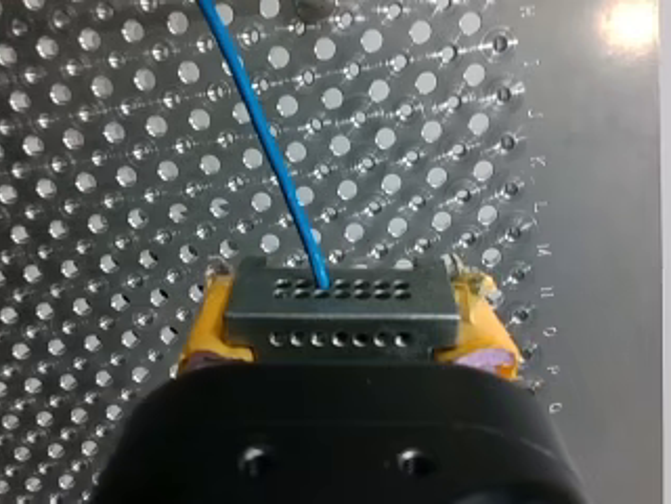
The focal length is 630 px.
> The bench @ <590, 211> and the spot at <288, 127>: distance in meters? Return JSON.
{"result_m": 0.150}
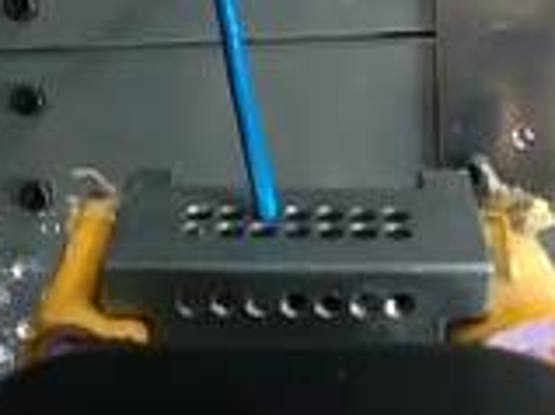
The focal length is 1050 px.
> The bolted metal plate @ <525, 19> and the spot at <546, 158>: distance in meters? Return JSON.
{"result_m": 0.042}
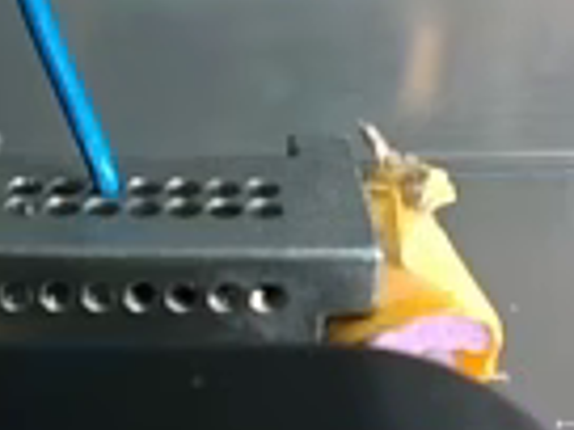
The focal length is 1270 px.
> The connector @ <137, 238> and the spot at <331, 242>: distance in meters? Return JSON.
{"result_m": 0.018}
